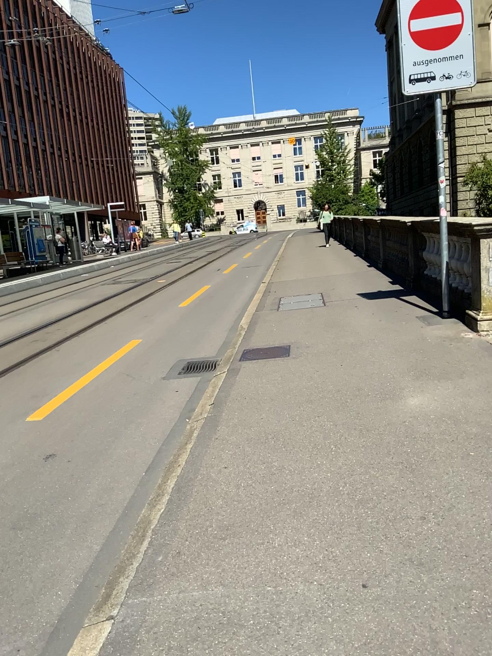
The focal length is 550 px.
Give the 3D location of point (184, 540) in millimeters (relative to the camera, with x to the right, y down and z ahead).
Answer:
(-283, 971, 2471)

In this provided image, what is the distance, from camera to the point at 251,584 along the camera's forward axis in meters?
2.11

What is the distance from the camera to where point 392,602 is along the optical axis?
6.28 feet

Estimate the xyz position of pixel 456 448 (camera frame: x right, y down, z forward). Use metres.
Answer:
(1.15, 0.67, 3.00)

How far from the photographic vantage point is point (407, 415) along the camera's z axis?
352cm

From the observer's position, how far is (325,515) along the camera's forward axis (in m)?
2.50

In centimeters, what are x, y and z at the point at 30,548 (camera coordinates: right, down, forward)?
(-107, 110, 270)

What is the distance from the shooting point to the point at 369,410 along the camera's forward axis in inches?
145

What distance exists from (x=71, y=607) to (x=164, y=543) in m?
0.46

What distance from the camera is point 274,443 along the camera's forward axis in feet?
11.1

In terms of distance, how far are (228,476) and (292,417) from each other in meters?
0.87

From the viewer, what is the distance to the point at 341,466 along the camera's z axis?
9.66 ft

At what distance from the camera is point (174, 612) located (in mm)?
2008

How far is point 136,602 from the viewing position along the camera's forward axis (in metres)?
2.10

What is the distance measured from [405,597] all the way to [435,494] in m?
0.73
